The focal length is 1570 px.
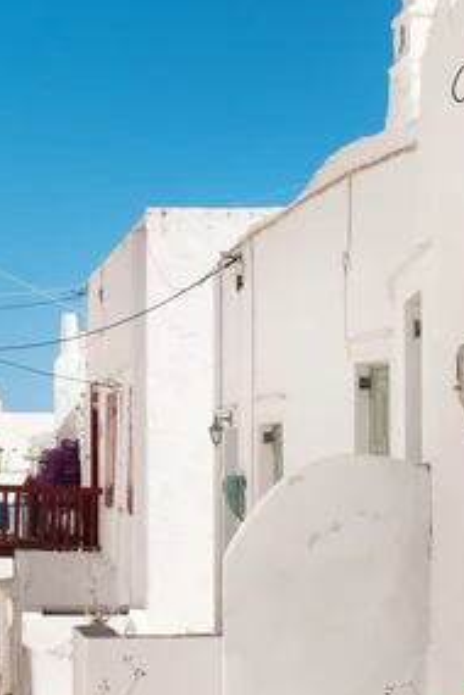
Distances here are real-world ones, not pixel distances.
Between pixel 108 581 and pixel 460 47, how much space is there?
44.6ft

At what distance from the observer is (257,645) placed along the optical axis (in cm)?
781

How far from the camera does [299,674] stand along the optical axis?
774 centimetres

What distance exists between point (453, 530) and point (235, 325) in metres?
7.73

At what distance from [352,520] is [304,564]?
0.48 metres

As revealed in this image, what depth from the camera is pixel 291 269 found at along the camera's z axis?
12.0 metres

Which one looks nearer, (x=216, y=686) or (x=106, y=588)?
(x=216, y=686)

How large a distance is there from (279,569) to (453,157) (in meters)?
2.27

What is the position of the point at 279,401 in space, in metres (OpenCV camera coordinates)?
(0.37, 0.42, 12.37)

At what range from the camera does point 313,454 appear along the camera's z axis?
11.3 m

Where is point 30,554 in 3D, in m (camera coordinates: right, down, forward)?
(-2.55, 2.63, 19.78)

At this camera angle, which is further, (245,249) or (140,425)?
(140,425)

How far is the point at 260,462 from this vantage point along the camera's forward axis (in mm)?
13098

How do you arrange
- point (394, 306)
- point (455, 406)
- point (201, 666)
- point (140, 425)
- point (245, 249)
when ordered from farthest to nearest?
point (140, 425) → point (245, 249) → point (201, 666) → point (394, 306) → point (455, 406)

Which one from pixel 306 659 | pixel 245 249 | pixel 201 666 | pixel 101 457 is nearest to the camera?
pixel 306 659

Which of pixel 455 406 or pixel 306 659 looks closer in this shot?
pixel 455 406

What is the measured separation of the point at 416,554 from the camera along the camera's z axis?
725 centimetres

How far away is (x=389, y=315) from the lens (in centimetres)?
942

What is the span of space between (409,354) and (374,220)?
136 cm

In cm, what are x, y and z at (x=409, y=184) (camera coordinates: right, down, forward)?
(102, -95, 922)

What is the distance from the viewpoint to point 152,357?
55.3ft

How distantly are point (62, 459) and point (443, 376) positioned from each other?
61.8 feet

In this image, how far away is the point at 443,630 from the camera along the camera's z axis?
22.6 feet
